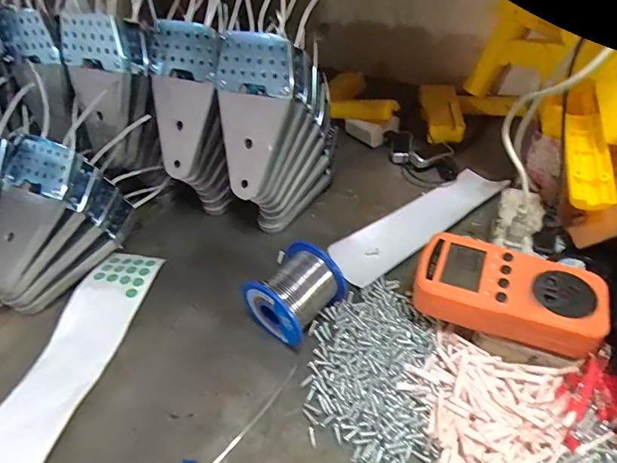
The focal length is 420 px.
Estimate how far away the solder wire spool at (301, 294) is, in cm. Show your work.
Opposite edges: (328, 255), (261, 326)
Physical size: about 8.3 cm
Size in pixels = sqrt((328 - 261)^2 + (326 - 255)^2) = 98 px
Distance = focal length * physical size / size in pixels = 420 * 8.3 / 98 = 35.6 cm
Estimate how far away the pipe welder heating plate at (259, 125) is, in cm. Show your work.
Opposite edges: (254, 31), (254, 199)
Physical size: about 14.6 cm
Size in pixels = 199 - 31 = 168 px
Distance = focal length * physical size / size in pixels = 420 * 14.6 / 168 = 36.5 cm
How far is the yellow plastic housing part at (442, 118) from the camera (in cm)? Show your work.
Opposite edges: (436, 84), (448, 143)
Physical size: about 8.1 cm
Size in pixels = sqrt((448 - 436)^2 + (143 - 84)^2) = 60 px
Distance = focal length * physical size / size in pixels = 420 * 8.1 / 60 = 56.7 cm
